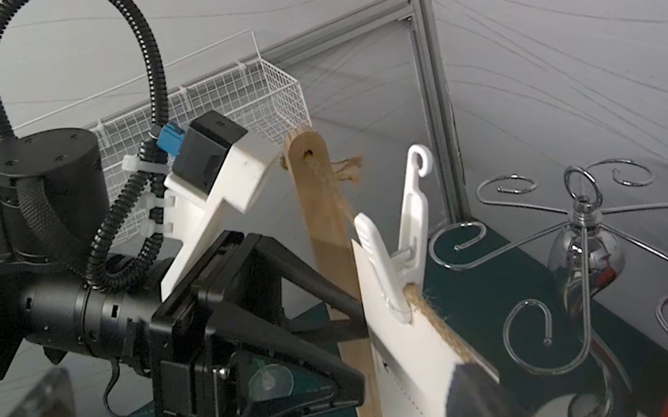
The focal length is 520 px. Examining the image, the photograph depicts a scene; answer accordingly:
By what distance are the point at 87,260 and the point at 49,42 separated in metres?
0.426

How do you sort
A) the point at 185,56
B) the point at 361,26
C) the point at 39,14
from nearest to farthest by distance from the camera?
1. the point at 39,14
2. the point at 185,56
3. the point at 361,26

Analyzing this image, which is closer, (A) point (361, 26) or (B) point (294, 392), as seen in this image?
(B) point (294, 392)

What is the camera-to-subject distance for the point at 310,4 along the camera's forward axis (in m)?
0.721

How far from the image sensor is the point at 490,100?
0.764 m

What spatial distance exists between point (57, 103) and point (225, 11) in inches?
9.85

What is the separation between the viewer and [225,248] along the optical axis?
0.315 metres

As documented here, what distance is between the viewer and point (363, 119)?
32.86 inches

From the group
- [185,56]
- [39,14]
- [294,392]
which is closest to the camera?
[294,392]

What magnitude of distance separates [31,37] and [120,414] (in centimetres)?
53.8

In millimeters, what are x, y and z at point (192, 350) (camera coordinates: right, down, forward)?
(-75, 67, 278)

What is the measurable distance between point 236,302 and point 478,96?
23.11 inches

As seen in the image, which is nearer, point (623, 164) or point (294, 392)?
point (294, 392)

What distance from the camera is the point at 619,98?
58.2cm

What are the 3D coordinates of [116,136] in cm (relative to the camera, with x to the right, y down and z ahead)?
(-28.6, -8.9, 64.5)

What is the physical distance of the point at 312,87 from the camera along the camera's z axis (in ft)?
2.533

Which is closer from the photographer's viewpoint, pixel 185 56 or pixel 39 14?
pixel 39 14

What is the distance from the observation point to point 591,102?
0.616 meters

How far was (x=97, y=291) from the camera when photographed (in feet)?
0.960

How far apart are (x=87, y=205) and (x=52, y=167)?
1.15 inches

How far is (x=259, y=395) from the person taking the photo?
283 millimetres

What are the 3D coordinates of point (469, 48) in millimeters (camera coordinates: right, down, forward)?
(190, -216, 746)

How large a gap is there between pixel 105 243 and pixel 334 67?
21.96 inches
